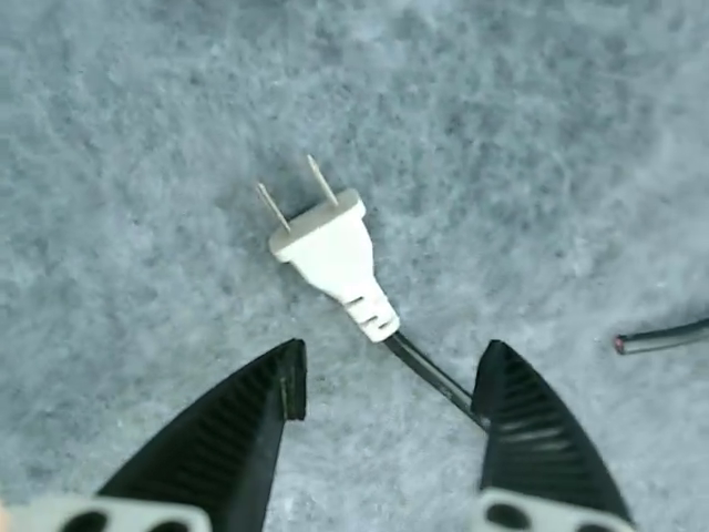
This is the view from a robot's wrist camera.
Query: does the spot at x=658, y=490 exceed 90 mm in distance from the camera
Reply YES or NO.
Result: YES
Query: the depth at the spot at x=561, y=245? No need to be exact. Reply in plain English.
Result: Roughly 156 mm.
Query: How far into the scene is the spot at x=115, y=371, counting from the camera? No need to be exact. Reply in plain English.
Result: 145 mm.
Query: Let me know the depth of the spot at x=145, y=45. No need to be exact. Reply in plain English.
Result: About 115 mm from the camera.
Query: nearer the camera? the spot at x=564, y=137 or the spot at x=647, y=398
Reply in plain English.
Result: Closer: the spot at x=564, y=137
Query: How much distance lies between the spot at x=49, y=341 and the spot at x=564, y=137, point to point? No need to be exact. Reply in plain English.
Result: Roughly 154 mm.
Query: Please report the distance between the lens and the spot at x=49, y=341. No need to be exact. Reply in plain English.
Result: I'd estimate 138 mm.
